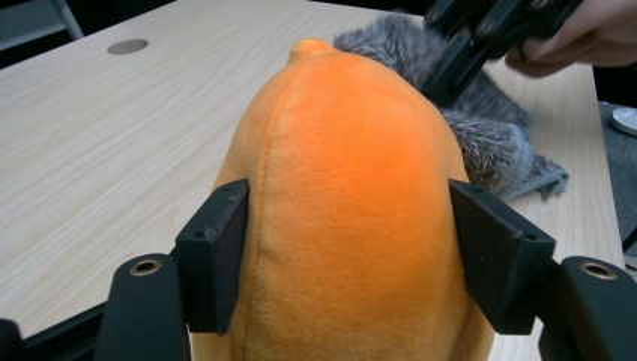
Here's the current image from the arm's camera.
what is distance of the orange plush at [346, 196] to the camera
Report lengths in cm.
Maybe 7.9 cm.
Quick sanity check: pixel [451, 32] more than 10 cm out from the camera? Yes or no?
yes
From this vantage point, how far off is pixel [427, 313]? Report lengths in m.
Roughly 0.078 m.
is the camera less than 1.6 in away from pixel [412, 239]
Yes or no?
no
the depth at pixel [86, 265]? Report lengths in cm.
It's roughly 19.0 cm from the lens.
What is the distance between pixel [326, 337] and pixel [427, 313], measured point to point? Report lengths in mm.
I get 25 mm.
